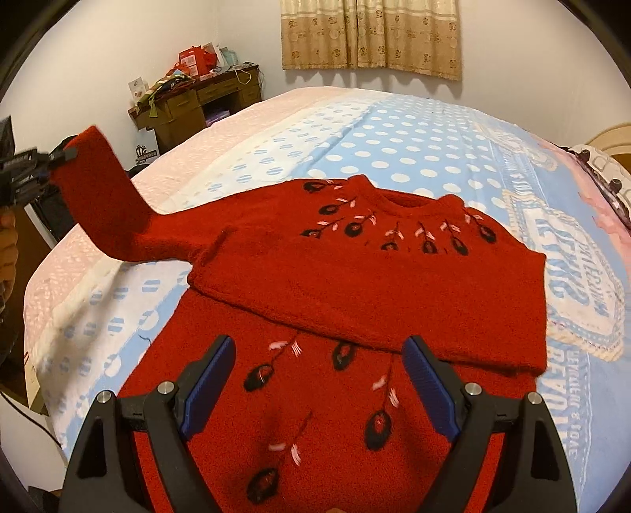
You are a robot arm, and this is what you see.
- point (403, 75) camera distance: 138 centimetres.
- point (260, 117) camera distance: 69 centimetres.
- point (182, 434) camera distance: 5 centimetres.
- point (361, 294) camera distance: 22 centimetres.
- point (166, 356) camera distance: 19 centimetres.
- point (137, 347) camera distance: 20 centimetres.
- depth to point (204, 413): 7 centimetres.
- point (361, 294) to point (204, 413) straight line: 18 centimetres.
